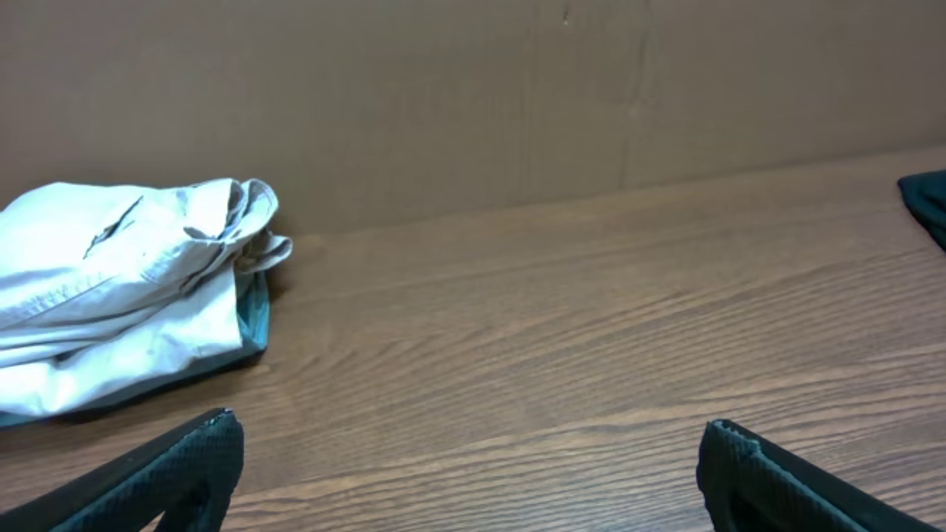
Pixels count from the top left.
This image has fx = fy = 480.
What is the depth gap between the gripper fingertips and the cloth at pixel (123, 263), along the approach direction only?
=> 21.1 cm
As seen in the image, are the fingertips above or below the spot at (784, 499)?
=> above
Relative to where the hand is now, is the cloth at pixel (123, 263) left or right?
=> left
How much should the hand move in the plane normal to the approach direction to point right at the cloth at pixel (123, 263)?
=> left 23.1 cm, down 6.3 cm
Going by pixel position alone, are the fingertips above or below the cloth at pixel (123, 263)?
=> below
